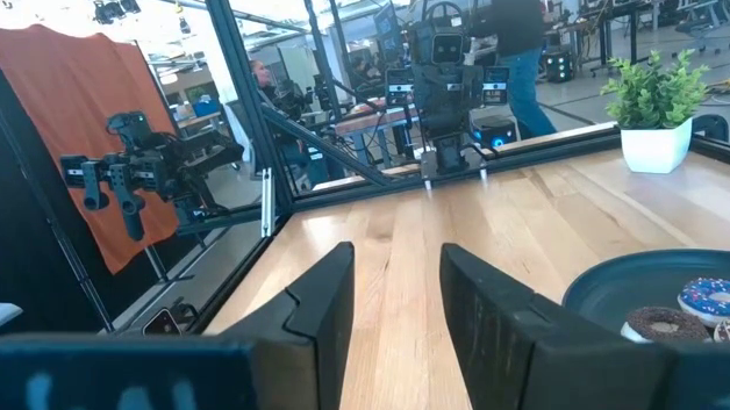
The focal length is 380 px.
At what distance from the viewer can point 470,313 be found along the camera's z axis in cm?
8.2

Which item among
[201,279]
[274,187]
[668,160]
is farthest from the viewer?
[201,279]

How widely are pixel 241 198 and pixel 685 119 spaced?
898mm

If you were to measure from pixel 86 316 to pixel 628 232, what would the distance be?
9.934 feet

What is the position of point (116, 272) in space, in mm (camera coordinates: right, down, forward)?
(-1806, 491, 2702)

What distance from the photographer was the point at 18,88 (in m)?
2.12

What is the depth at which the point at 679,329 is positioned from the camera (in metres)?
0.26

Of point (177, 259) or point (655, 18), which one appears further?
point (655, 18)

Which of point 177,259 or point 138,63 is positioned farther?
point 177,259

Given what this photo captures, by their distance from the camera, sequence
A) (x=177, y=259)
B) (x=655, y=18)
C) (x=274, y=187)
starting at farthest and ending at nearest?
1. (x=655, y=18)
2. (x=177, y=259)
3. (x=274, y=187)

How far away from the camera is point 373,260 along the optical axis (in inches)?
20.76

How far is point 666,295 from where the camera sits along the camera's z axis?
0.31 meters

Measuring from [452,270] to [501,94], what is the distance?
21.61 inches

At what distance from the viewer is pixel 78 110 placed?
7.891 ft

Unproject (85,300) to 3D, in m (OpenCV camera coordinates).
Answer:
(-1.849, 0.631, 2.450)

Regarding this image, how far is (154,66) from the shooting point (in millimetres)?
3342

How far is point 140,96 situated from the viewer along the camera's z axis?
2866 mm

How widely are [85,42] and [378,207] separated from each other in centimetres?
286.2

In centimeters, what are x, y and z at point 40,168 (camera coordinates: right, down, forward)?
(-201.2, -22.3, 229.2)

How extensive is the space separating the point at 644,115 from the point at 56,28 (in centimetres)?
315.3

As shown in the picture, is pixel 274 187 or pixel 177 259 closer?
pixel 274 187

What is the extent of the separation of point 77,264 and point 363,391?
281.9cm

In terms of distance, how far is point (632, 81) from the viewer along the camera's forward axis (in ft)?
1.73
